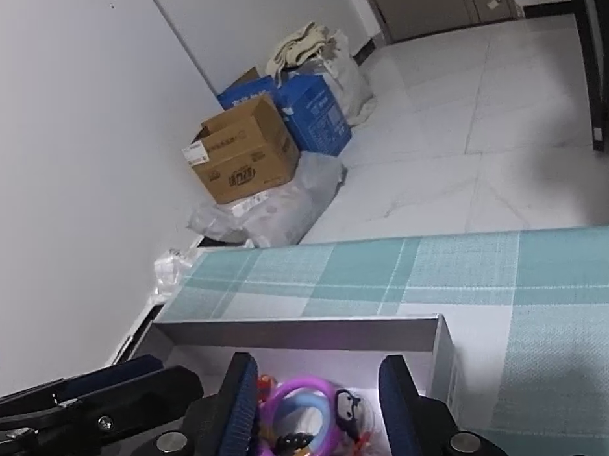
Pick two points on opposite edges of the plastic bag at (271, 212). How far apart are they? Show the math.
True size ≈ 42.7 cm
Edges: (217, 240), (344, 175)
Size in pixels = √((344 − 217)² + (240 − 175)²) = 143 px
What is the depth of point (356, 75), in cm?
146.2
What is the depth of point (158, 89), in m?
1.08
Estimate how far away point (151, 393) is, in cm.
12.4
